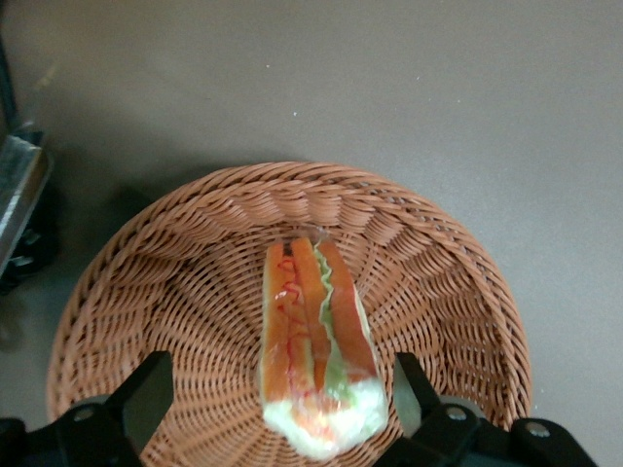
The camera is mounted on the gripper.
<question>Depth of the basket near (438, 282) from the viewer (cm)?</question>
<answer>Approx. 25.0 centimeters</answer>
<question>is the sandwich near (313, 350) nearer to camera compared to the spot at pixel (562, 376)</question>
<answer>Yes</answer>
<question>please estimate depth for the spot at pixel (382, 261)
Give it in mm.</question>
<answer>Approx. 262 millimeters</answer>
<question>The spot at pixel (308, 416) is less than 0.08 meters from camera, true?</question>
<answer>No</answer>
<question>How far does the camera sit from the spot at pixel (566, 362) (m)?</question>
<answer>Approx. 0.296 meters</answer>
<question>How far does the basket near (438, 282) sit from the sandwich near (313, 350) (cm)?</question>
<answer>Approx. 12.4 centimeters</answer>
